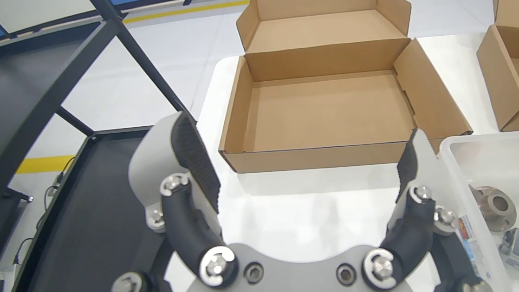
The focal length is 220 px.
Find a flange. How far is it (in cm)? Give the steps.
Position in the image: (494, 206)
Endpoints: (486, 185), (507, 229)
Size in the image = √((507 − 486)² + (229 − 185)²) = 49 px
True size ≈ 5.6 cm
Depth = focal length × true size ÷ size in the image = 220 × 5.6 ÷ 49 = 25.1 cm
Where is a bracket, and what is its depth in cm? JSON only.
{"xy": [515, 244], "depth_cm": 23.1}
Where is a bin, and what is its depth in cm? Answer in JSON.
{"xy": [459, 146], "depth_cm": 24.5}
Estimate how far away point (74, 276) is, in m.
0.44
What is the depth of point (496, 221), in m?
0.25
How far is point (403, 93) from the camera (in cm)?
40.5
